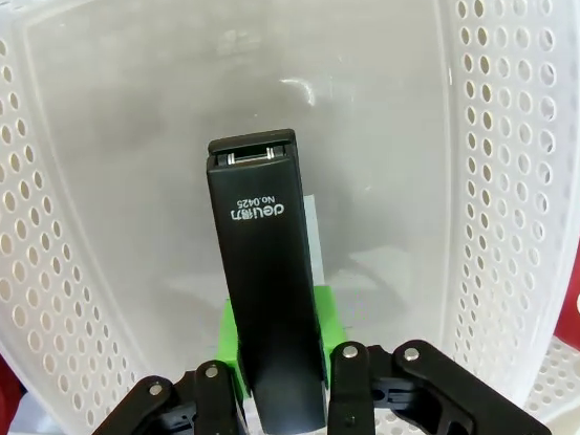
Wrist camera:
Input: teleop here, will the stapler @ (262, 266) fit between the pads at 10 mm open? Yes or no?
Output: No
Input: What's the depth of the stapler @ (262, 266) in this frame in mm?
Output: Close to 114 mm.
